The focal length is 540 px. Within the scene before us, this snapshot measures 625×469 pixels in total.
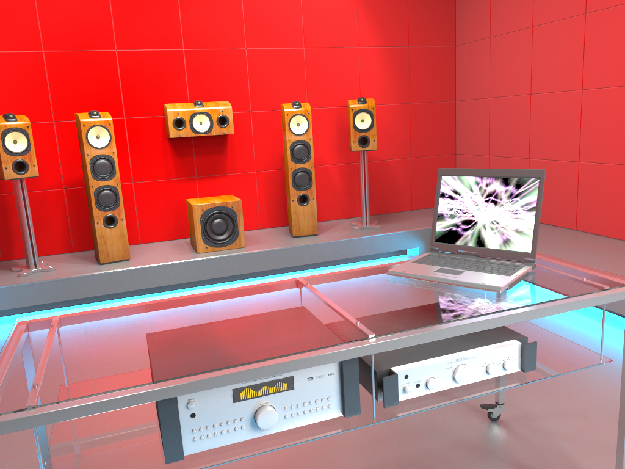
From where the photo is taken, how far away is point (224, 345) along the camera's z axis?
3.81 feet

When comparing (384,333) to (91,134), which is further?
(91,134)

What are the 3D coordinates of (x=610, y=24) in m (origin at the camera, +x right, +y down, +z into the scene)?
(1.93, -1.36, 3.50)

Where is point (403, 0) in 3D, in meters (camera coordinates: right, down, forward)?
(0.81, -2.07, 4.79)

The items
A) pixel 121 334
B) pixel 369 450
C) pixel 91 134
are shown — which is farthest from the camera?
pixel 91 134

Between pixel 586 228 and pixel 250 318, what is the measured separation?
10.9ft

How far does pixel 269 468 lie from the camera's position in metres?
1.85

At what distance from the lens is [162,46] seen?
417cm

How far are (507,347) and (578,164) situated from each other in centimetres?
300

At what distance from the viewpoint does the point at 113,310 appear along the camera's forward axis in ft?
4.70

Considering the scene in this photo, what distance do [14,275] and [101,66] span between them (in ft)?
5.38

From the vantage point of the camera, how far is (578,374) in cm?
237

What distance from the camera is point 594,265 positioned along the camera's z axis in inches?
122

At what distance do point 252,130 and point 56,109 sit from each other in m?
1.49

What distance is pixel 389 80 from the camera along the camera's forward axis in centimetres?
488

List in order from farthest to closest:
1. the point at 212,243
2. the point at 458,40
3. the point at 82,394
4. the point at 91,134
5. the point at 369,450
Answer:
the point at 458,40, the point at 212,243, the point at 91,134, the point at 369,450, the point at 82,394

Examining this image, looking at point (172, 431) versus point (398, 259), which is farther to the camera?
point (398, 259)

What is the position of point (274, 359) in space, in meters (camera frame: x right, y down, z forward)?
(-0.08, 0.26, 1.12)

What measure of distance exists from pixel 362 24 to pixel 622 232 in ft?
8.77

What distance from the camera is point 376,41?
477cm

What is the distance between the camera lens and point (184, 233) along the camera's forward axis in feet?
14.7

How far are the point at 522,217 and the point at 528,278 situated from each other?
199 millimetres

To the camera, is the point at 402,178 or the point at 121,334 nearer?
the point at 121,334
